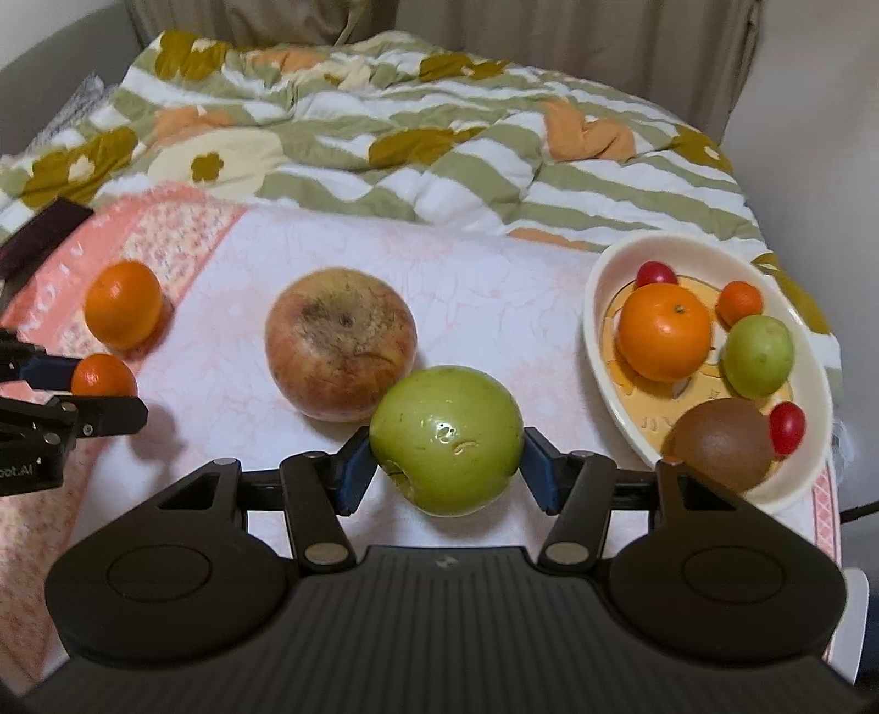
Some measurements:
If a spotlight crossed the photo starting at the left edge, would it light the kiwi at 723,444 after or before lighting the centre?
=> after
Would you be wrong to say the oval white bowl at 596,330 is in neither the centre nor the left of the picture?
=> no
